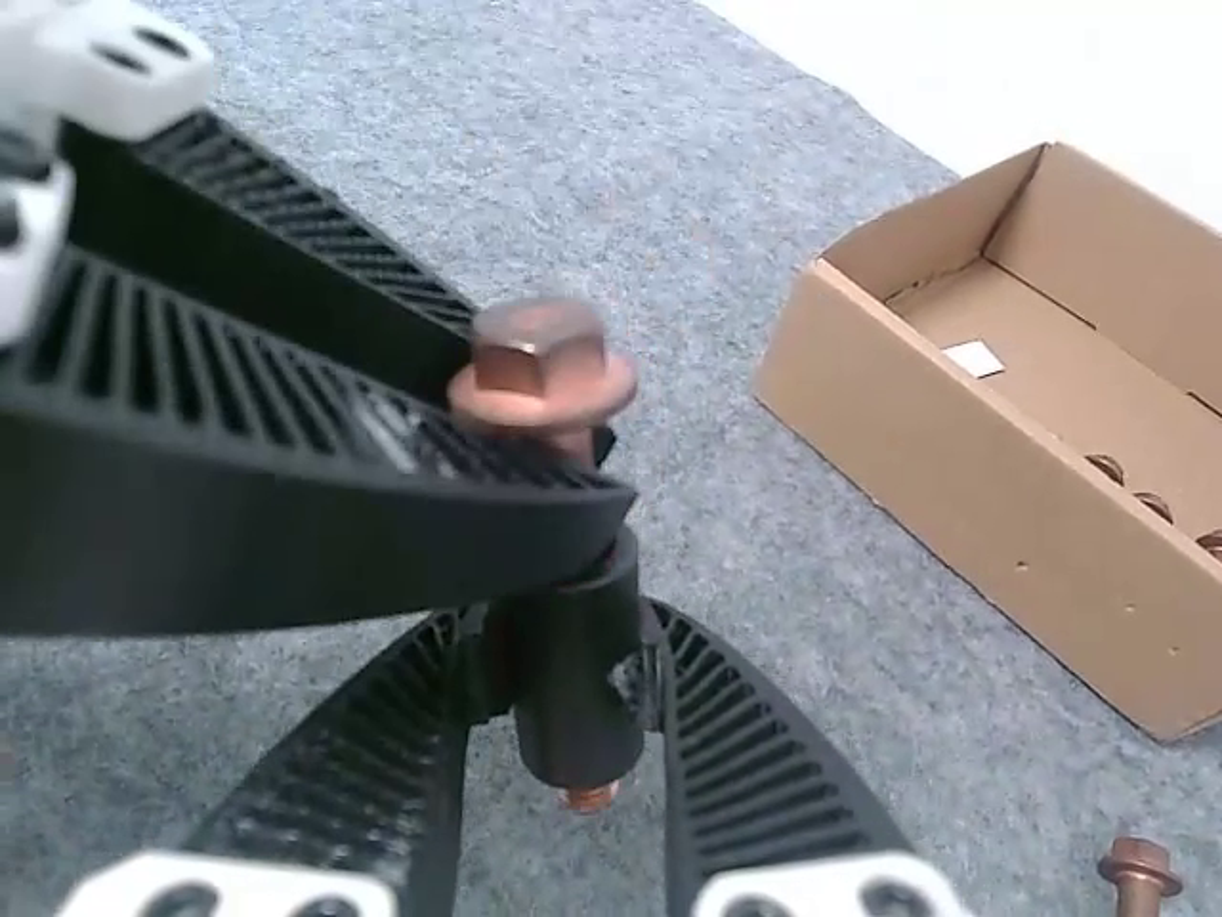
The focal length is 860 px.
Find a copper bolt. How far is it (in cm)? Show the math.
Location: (1135, 864)
Opposite edges: (1115, 885), (1170, 864)
Apparent size = √((1170 - 1115)² + (885 - 864)²) = 59 px
Physical size ≈ 1.6 cm
Depth = focal length × physical size / apparent size = 860 × 1.6 / 59 = 23.3 cm
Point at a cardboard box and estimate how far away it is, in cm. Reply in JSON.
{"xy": [1051, 266], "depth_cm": 41.8}
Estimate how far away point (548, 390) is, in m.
0.088
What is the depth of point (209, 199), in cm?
9.3
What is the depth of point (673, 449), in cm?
32.1
